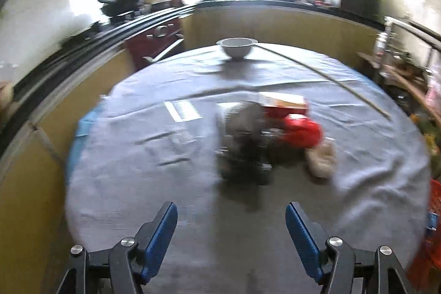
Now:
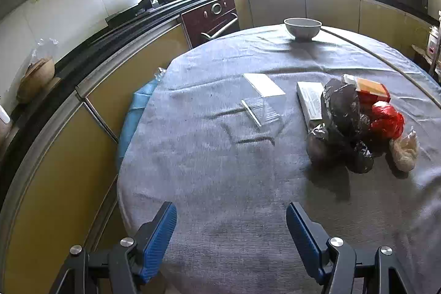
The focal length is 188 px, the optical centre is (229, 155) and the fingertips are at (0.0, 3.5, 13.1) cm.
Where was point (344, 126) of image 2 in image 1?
[244, 144]
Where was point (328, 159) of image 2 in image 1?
[233, 175]
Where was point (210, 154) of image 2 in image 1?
[137, 176]
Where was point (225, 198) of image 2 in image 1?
[148, 214]
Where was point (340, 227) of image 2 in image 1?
[251, 236]
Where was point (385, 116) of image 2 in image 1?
[296, 128]
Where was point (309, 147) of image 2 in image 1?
[217, 165]
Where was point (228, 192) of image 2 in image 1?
[151, 209]
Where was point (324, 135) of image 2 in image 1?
[224, 153]
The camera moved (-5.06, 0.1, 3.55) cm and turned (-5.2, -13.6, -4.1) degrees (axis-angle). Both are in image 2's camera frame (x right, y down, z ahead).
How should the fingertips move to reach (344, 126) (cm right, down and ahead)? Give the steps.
Same point in image 1: (244, 144)
Lens distortion: too large to triangulate
Depth ~ 16.0 cm
Right of the camera ~ 11.4 cm
Down from the camera ~ -2.9 cm
Offset = (right, down, depth) - fingertips = (11.4, -2.9, 16.0) - (0.0, 3.5, 13.1) = (11.4, -6.4, 2.9) cm
Would closing now pinch that exact spot? no
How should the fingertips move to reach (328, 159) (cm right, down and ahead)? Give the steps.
Same point in image 1: (233, 175)
Lens distortion: too large to triangulate
Depth ~ 18.6 cm
Right of the camera ~ 10.9 cm
Down from the camera ~ 0.4 cm
Offset = (right, down, depth) - fingertips = (10.9, 0.4, 18.6) - (0.0, 3.5, 13.1) = (10.9, -3.1, 5.5) cm
Would closing now pinch that exact spot? no
